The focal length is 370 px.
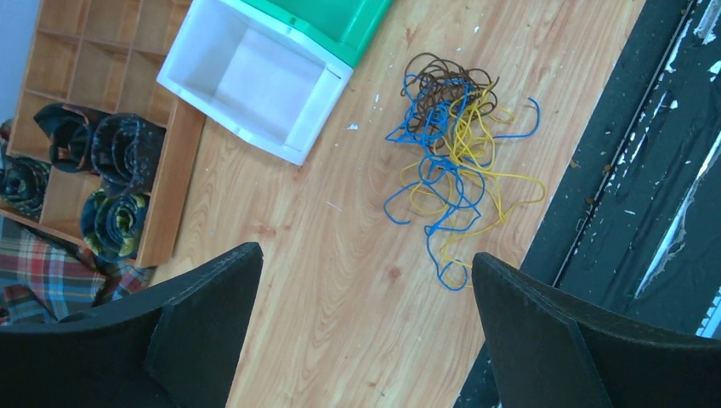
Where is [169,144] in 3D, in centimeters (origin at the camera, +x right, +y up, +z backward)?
(-23.4, 7.5, -43.3)

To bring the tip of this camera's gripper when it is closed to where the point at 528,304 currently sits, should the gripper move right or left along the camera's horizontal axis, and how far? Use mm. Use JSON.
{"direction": "right", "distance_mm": 43}

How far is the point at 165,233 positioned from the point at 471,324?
0.386 m

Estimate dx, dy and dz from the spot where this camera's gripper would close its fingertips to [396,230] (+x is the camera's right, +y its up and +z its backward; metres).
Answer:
(0.034, -0.007, -0.261)

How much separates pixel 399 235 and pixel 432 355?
0.448 feet

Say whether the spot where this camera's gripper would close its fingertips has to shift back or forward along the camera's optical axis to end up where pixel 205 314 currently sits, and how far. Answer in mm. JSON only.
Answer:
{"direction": "back", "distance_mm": 50}

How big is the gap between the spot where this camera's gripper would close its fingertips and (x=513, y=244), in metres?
0.272

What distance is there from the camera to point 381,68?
413 millimetres

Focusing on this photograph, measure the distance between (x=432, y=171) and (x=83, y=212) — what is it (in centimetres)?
42.1

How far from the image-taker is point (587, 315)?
81mm

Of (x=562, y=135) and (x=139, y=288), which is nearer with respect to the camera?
(x=562, y=135)

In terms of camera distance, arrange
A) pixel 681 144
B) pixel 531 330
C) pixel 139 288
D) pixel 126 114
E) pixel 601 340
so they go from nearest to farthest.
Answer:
pixel 601 340 < pixel 531 330 < pixel 681 144 < pixel 126 114 < pixel 139 288

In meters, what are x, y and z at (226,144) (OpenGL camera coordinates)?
(-0.181, 0.082, -0.473)

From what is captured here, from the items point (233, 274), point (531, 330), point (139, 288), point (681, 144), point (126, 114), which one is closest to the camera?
point (531, 330)

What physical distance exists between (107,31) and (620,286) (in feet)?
2.272

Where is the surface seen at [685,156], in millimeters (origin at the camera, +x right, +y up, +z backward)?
(292, 47, -332)

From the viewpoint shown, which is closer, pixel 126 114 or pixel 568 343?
pixel 568 343

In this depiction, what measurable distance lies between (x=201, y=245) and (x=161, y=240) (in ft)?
0.156

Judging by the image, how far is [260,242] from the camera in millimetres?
459

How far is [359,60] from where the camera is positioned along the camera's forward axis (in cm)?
42.0

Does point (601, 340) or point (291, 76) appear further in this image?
point (291, 76)

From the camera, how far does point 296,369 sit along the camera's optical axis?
447mm

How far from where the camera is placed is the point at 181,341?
86 millimetres

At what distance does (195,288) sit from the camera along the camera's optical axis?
0.094m

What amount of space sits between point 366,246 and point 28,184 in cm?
43.7

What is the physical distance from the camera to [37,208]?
48.5 cm

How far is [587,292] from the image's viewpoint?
1.169 ft
